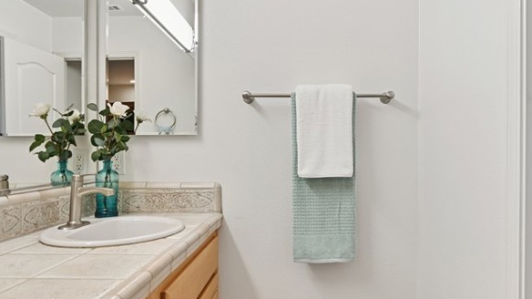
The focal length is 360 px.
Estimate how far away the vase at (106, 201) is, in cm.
154.5
